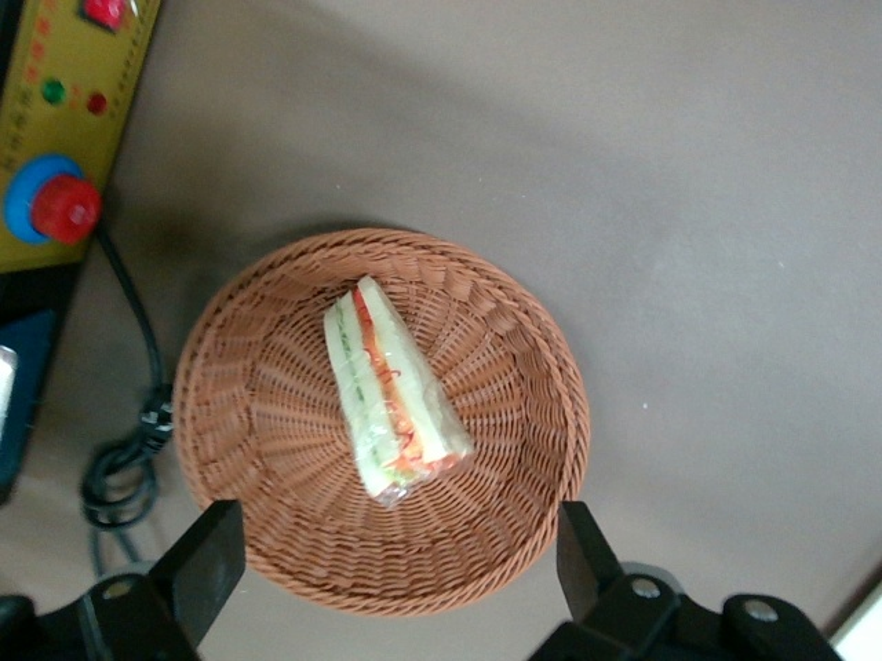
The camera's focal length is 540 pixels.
Should a centred tool travel towards or away from the right side of the frame to grab the basket near [262, 415]? away from
After mirroring the image left-to-right, is the basket near [262, 415] on the right or left side? right
